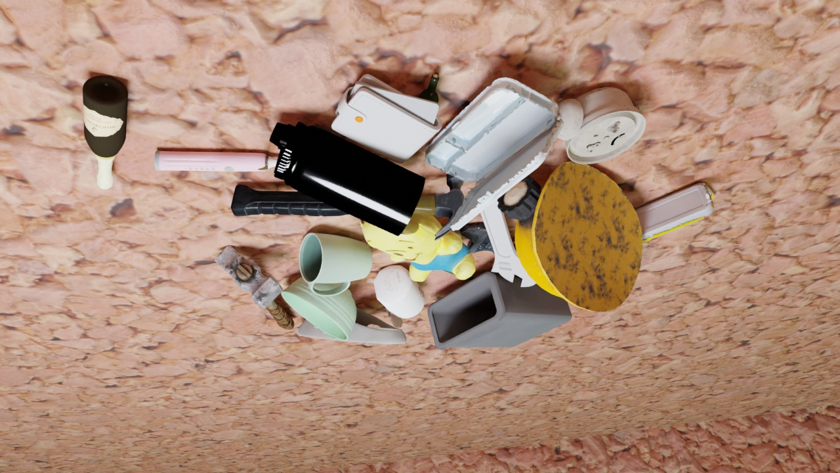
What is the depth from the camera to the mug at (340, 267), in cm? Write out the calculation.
Edge pixels: (298, 262), (372, 262)
True size across the view ≈ 12.4 cm
Size in pixels = 372 − 298 = 74 px
Focal length ≈ 600 px
Depth = focal length × true size ÷ size in pixels = 600 × 12.4 ÷ 74 = 100.5 cm
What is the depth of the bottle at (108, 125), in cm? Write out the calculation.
Edge pixels: (105, 75), (105, 189)
True size across the view ≈ 14.0 cm
Size in pixels = 189 − 75 = 114 px
Depth = focal length × true size ÷ size in pixels = 600 × 14.0 ÷ 114 = 73.7 cm
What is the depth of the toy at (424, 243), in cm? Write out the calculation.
Edge pixels: (361, 222), (474, 272)
True size across the view ≈ 20.0 cm
Size in pixels = √((474 − 361)² + (272 − 222)²) = 124 px
Depth = focal length × true size ÷ size in pixels = 600 × 20.0 ÷ 124 = 96.8 cm
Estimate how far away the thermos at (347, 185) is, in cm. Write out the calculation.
Edge pixels: (269, 141), (415, 208)
True size across the view ≈ 20.7 cm
Size in pixels = √((415 − 269)² + (208 − 141)²) = 161 px
Depth = focal length × true size ÷ size in pixels = 600 × 20.7 ÷ 161 = 77.1 cm
